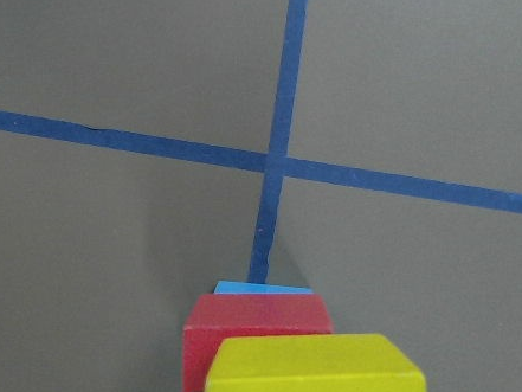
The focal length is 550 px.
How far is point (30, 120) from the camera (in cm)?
28.7
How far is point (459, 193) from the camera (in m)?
0.28
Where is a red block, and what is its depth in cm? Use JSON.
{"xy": [220, 316], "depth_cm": 19.3}
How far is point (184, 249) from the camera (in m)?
0.28
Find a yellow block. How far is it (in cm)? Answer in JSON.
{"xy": [276, 370], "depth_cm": 15.1}
